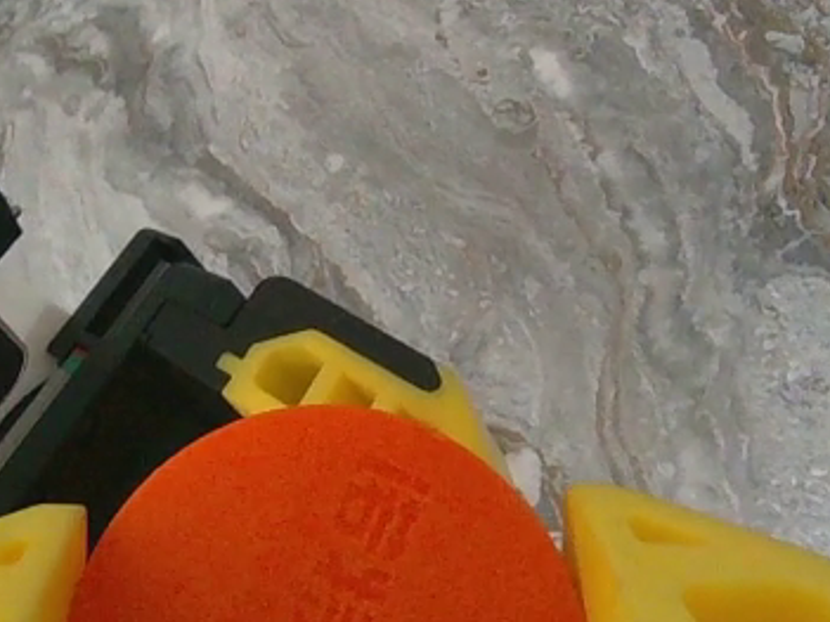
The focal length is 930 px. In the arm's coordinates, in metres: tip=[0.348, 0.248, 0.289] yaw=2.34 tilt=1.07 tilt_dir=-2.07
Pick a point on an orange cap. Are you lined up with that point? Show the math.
Orange cap: at (325, 582)
Going straight down, the gripper lands at: (321, 542)
Offset right in the image ~ 0.006 m
Offset up in the image ~ -0.006 m
Image right, in the arm's axes = (cos(yaw), sin(yaw)) = (cos(2.34), sin(2.34)) = (-0.696, 0.718)
Image up, in the arm's axes = (-sin(yaw), cos(yaw)) = (-0.718, -0.696)
Move = offset right * image right + offset up * image up = 0.006 * (-0.696, 0.718) + (-0.006) * (-0.718, -0.696) = (0.000, 0.008) m
Target = tip + move = (0.348, 0.248) + (0.000, 0.008) = (0.348, 0.256) m
Length of the move = sqrt(0.000**2 + 0.008**2) = 0.008 m
Lined up (within 0.02 m)? 0.008 < 0.02, so yes
